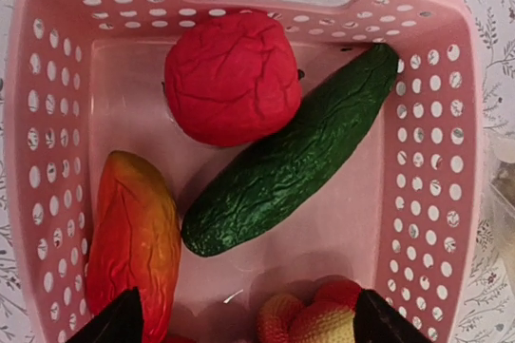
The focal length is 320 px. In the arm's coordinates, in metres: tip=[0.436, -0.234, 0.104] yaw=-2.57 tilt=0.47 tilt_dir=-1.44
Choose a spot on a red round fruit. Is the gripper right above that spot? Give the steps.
Red round fruit: at (233, 90)
Going straight down, the gripper lands at: (221, 242)
Error right in the picture ≈ 0.003 m
Error up in the picture ≈ 0.073 m
Picture right, in the arm's axes = (cos(yaw), sin(yaw)) = (cos(-2.57), sin(-2.57)) = (-0.841, -0.541)
Picture up, in the arm's axes = (-sin(yaw), cos(yaw)) = (0.541, -0.841)
Move = error right × picture right + error up × picture up = 0.003 × (-0.841, -0.541) + 0.073 × (0.541, -0.841) = (0.037, -0.063) m
New position = tip + move = (0.436, -0.234) + (0.037, -0.063) = (0.473, -0.297) m
Distance to move = √(0.037² + (-0.063)²) = 0.073 m
Lined up (within 0.02 m)? 0.073 ≥ 0.02, so no
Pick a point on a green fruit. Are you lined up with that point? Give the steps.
Green fruit: at (268, 181)
Going straight down, the gripper lands at: (221, 242)
Error right in the picture ≈ 0.023 m
Error up in the picture ≈ 0.033 m
Picture right, in the arm's axes = (cos(yaw), sin(yaw)) = (cos(-2.57), sin(-2.57)) = (-0.841, -0.541)
Picture up, in the arm's axes = (-sin(yaw), cos(yaw)) = (0.541, -0.841)
Move = error right × picture right + error up × picture up = 0.023 × (-0.841, -0.541) + 0.033 × (0.541, -0.841) = (-0.001, -0.040) m
New position = tip + move = (0.436, -0.234) + (-0.001, -0.040) = (0.435, -0.274) m
Distance to move = √((-0.001)² + (-0.040)²) = 0.040 m
Lined up (within 0.02 m)? 0.040 ≥ 0.02, so no
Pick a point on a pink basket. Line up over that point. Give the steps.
Pink basket: at (102, 10)
Going straight down, the gripper lands at: (221, 242)
Error right in the picture ≈ -0.059 m
Error up in the picture ≈ 0.115 m
Picture right, in the arm's axes = (cos(yaw), sin(yaw)) = (cos(-2.57), sin(-2.57)) = (-0.841, -0.541)
Picture up, in the arm's axes = (-sin(yaw), cos(yaw)) = (0.541, -0.841)
Move = error right × picture right + error up × picture up = -0.059 × (-0.841, -0.541) + 0.115 × (0.541, -0.841) = (0.112, -0.065) m
New position = tip + move = (0.436, -0.234) + (0.112, -0.065) = (0.548, -0.299) m
Distance to move = √(0.112² + (-0.065)²) = 0.129 m
Lined up before moving (within 0.02 m)? 0.129 ≥ 0.02, so no
